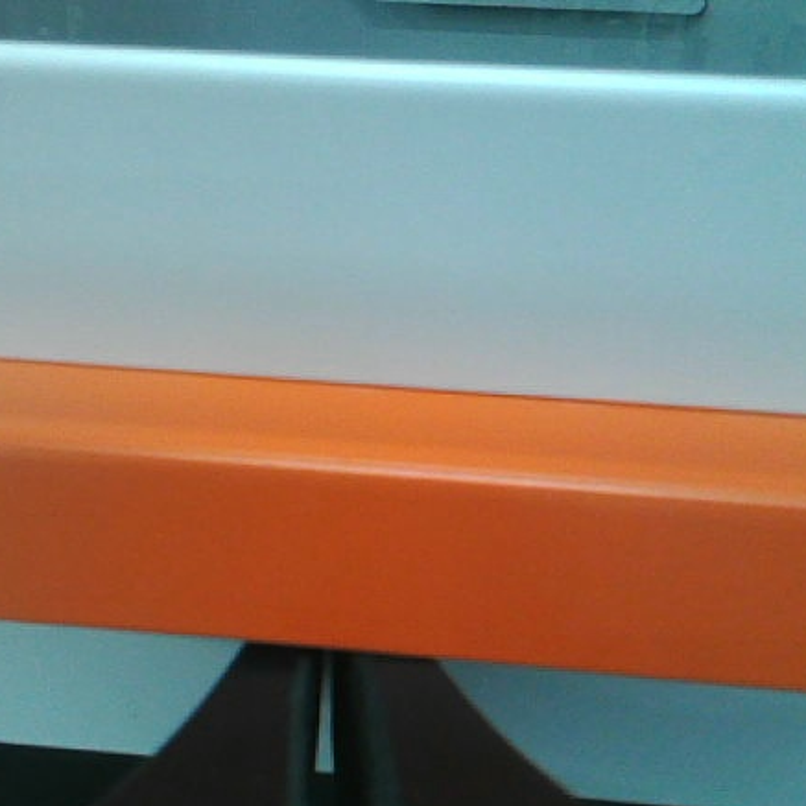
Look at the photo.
1. Can you confirm the orange bar at pixel (591, 535) lies to the right of the end effector?
(a) No (b) Yes
b
2. Looking at this wrist-camera photo, should the end effector go up or down to be pointed right at the orange bar at pixel (591, 535)?
(a) up (b) down
a
